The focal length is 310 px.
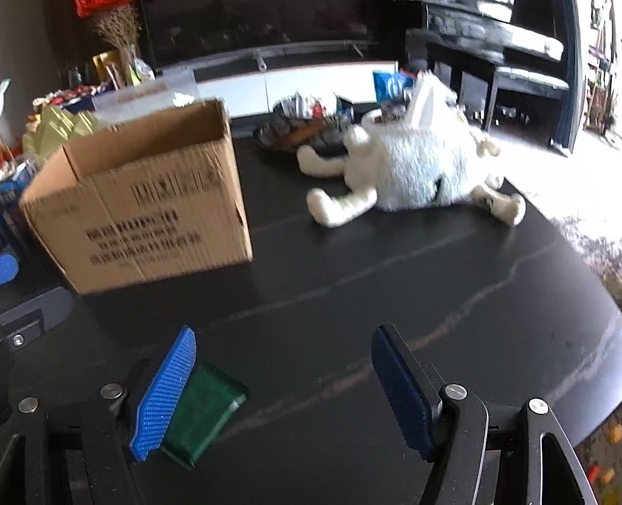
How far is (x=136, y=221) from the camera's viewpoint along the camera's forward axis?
0.271 meters

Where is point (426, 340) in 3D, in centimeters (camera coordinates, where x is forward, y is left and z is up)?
(27.5, -11.1, -8.4)

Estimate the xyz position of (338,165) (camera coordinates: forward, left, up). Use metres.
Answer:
(0.467, -0.043, 0.134)

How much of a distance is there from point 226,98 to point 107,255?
1.235m

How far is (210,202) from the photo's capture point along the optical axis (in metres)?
0.281

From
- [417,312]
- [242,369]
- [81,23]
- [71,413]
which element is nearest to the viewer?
[71,413]

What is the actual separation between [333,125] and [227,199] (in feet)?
0.959

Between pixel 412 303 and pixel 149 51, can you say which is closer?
pixel 412 303

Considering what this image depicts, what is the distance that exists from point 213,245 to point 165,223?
5.9cm

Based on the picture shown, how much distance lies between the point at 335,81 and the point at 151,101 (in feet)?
3.631

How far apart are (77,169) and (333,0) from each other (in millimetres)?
1607

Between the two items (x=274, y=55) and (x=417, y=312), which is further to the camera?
(x=274, y=55)

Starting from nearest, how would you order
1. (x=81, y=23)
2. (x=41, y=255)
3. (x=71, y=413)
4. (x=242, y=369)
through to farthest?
(x=71, y=413)
(x=242, y=369)
(x=41, y=255)
(x=81, y=23)

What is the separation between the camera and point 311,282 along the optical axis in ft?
1.091

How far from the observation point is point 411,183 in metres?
0.377

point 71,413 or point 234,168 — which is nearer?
point 71,413

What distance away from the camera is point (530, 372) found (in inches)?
9.26

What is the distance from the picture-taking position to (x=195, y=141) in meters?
0.372

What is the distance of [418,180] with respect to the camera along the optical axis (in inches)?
14.75

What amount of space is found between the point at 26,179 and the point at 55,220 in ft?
0.796

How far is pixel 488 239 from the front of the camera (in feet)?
1.216

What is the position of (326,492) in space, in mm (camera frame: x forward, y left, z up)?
(183, -16, -180)

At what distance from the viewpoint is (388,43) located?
4.508 feet
